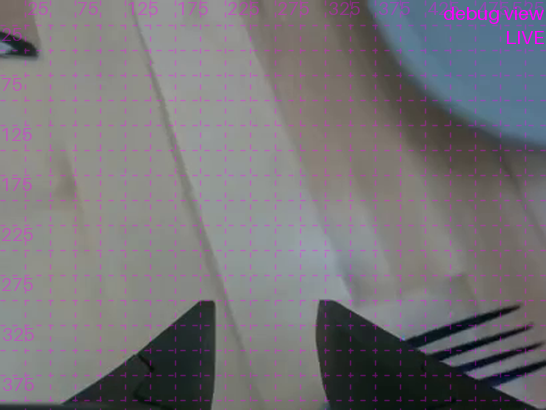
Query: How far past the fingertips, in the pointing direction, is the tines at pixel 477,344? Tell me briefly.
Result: Looks like 3.5 centimeters.
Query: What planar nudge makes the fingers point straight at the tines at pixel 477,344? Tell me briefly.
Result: Shift it 8.0 centimeters right and 3.2 centimeters down.
